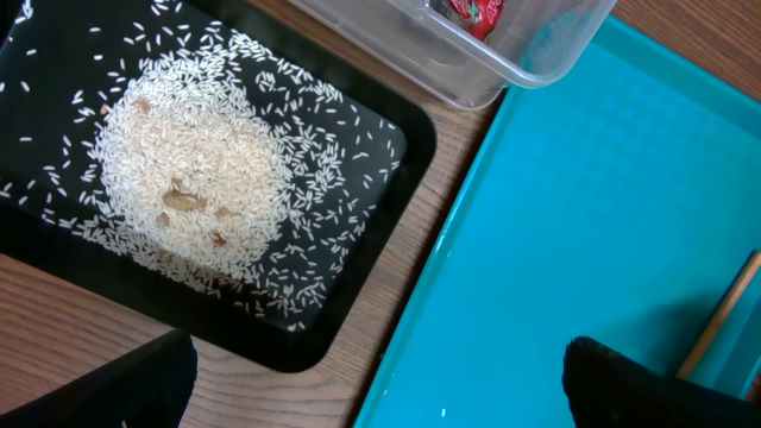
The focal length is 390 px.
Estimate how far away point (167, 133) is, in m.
0.246
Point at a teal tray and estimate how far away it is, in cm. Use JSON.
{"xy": [598, 241], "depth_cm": 30.0}
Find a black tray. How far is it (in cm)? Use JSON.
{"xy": [36, 243], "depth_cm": 23.6}
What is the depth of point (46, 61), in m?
0.234
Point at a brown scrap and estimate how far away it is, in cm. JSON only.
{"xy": [181, 201], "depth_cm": 25.2}
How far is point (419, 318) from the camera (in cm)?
28.8
